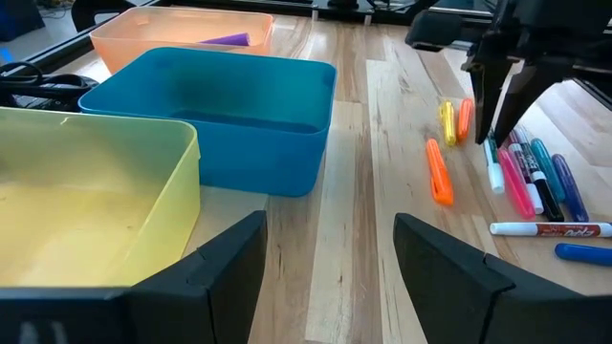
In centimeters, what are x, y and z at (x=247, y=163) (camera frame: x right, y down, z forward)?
(-4.6, -0.8, 23.6)

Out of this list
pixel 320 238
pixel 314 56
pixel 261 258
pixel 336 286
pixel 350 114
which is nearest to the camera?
pixel 261 258

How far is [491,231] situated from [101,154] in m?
0.30

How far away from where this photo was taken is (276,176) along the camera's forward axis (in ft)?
0.79

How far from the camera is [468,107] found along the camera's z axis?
371 mm

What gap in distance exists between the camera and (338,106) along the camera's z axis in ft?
1.24

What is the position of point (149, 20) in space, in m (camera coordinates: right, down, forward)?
(-0.217, -0.211, 0.420)

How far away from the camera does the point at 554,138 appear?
350mm

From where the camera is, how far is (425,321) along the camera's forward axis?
0.282 ft

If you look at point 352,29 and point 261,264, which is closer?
point 261,264

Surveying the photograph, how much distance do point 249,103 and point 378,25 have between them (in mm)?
440

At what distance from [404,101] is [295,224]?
0.801 ft

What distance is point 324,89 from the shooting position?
30.8cm

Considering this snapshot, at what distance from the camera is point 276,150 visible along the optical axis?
0.729 ft

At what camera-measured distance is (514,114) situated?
275 millimetres

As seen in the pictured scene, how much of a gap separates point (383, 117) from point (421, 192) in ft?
0.41

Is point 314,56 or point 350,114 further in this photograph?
point 314,56

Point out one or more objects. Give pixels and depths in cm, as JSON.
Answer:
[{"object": "yellow bin", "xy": [86, 191], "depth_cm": 25.2}]
